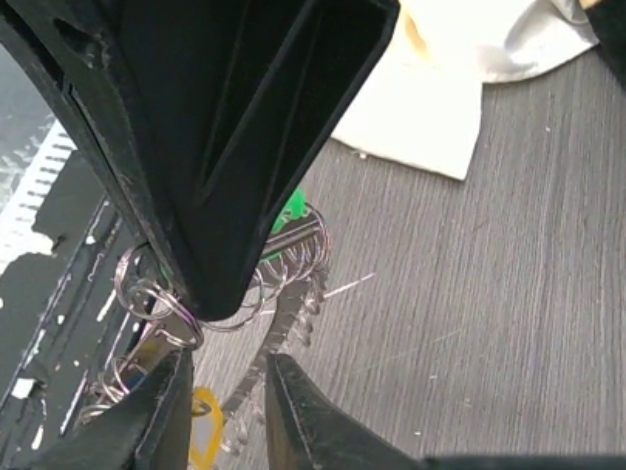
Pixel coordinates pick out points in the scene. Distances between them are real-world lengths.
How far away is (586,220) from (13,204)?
38.7 cm

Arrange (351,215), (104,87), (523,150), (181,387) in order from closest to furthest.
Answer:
(104,87) → (181,387) → (351,215) → (523,150)

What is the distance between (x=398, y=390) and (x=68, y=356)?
0.657ft

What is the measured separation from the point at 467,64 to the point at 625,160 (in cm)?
12.4

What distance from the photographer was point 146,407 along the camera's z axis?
0.100m

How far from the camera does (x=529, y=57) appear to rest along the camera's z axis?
469 millimetres

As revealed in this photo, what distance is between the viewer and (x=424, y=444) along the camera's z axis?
0.336 m

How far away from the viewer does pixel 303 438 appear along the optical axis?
0.290 ft

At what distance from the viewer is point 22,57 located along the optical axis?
11.0 cm

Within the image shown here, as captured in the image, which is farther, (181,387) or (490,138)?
(490,138)

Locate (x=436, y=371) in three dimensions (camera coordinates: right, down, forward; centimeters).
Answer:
(7.1, 8.0, 35.8)

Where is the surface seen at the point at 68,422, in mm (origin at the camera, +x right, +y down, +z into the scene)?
(-143, 110, 335)

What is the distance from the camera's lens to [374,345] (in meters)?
0.366

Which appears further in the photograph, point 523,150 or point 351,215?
point 523,150

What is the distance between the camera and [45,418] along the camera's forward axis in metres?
0.335

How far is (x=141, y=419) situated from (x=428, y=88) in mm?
409

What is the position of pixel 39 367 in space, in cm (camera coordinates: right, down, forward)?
(-16.8, 8.1, 35.2)

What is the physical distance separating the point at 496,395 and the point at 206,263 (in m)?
0.267

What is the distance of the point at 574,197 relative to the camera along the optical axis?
424 mm

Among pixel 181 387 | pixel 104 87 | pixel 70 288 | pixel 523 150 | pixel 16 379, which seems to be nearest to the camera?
pixel 104 87

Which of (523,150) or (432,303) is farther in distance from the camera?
(523,150)

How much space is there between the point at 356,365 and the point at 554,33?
30.0 centimetres

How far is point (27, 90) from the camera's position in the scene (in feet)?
1.538
